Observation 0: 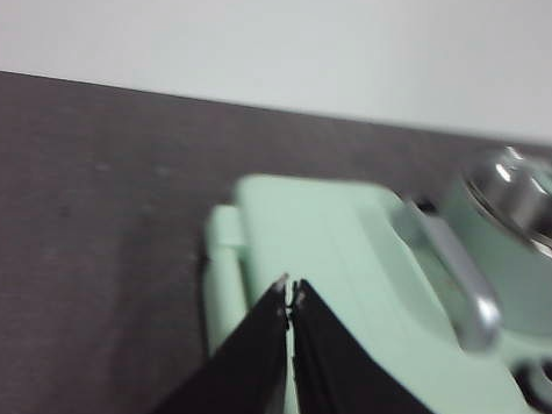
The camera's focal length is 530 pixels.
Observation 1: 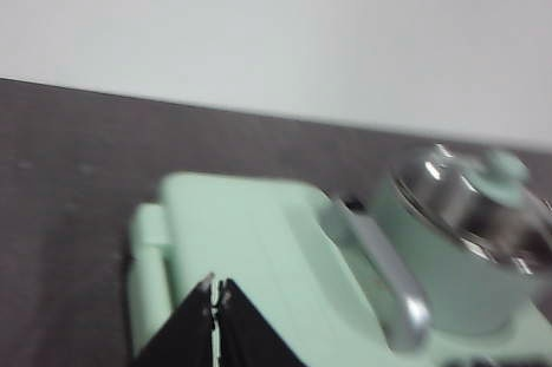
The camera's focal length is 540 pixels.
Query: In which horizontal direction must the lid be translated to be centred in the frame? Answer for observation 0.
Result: left
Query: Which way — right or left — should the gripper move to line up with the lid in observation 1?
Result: right
